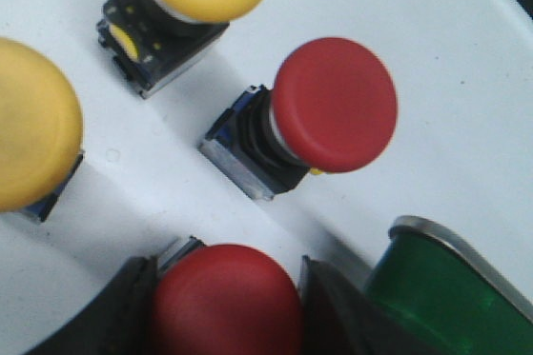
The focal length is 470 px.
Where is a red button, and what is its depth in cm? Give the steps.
Pixel: (222, 344)
Edges: (147, 320), (300, 342)
Size in the image = √((300 - 147)² + (342 - 320)²) = 155 px
Physical size ≈ 3.6 cm
Depth = focal length · physical size / size in the image = 470 · 3.6 / 155 = 10.9 cm
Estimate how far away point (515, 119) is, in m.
0.259
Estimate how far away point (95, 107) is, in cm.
18.1
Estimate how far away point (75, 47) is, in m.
0.180
